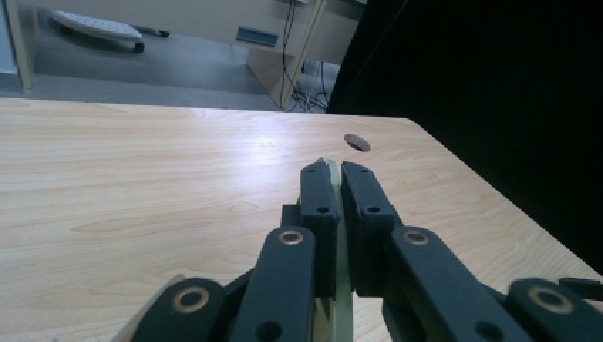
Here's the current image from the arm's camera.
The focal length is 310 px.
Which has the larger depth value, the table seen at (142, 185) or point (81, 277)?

The table seen at (142, 185).

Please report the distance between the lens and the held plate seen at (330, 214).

80 mm.

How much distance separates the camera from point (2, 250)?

206 mm.

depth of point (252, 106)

1688 mm.

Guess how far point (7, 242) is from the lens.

211 mm.

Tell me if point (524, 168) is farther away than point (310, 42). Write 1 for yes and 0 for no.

0

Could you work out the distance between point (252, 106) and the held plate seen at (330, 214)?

1673 mm.

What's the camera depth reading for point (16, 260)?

205 mm.

